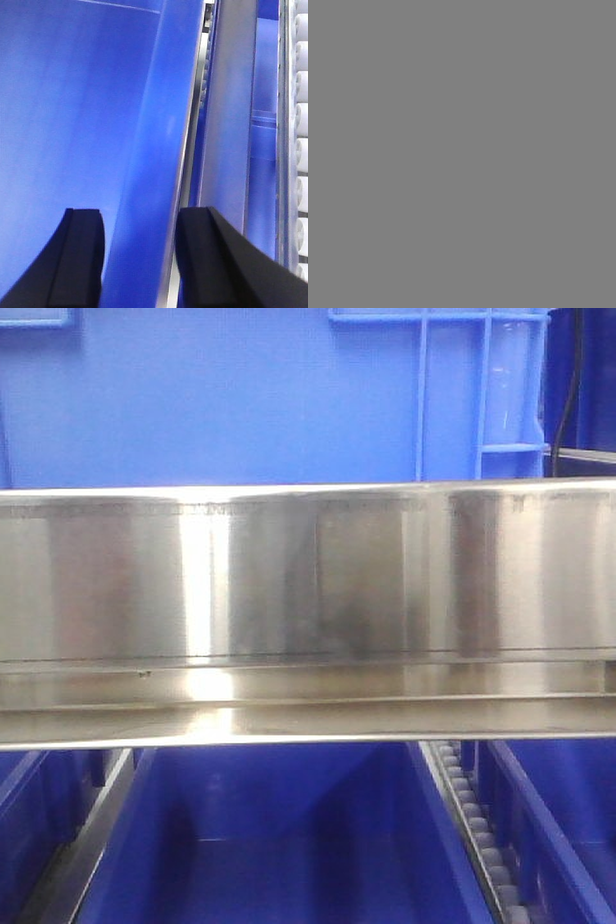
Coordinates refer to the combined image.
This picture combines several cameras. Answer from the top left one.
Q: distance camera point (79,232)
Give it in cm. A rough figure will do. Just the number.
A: 10
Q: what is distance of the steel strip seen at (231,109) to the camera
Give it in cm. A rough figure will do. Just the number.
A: 25
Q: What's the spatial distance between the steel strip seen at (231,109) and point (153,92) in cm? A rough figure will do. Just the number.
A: 7
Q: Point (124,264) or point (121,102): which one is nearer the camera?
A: point (124,264)
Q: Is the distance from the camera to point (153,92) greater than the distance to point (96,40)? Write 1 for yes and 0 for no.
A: 0
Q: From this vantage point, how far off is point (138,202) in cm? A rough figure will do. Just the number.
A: 19
